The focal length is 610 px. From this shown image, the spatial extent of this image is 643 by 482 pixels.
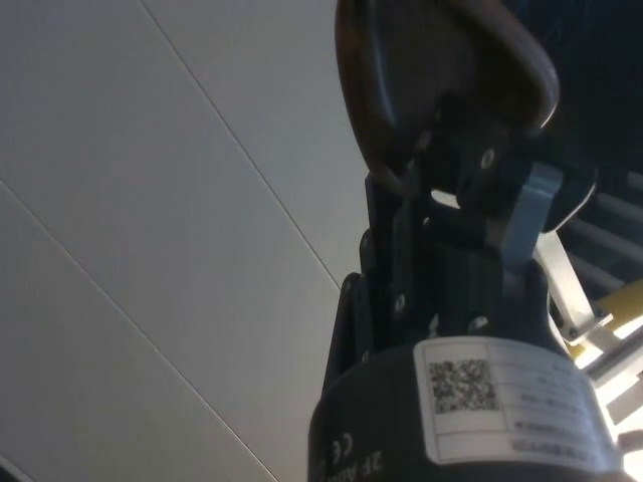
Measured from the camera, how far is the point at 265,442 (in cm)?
142.3

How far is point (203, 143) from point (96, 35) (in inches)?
10.15

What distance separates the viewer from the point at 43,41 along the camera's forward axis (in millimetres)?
1064

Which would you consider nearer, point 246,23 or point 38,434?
point 246,23

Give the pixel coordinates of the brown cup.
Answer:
[443, 60]

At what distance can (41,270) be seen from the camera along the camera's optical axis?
46.33 inches

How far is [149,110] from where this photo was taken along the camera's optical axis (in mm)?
1142

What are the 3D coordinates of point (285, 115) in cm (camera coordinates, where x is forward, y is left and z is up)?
(120.9, 7.5, 26.9)

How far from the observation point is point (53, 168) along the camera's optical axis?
112.9 cm

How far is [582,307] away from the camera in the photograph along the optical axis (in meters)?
1.928

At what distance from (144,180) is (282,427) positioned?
64.8 centimetres

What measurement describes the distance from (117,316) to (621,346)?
134.5 cm

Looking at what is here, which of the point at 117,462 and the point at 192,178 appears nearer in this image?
the point at 192,178

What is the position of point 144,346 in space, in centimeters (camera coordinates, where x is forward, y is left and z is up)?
(127.2, 37.2, -19.8)

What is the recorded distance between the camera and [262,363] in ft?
4.445

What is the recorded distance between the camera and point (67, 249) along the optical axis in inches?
46.41

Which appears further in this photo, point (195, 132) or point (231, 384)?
point (231, 384)

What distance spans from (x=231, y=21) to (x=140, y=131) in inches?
10.39
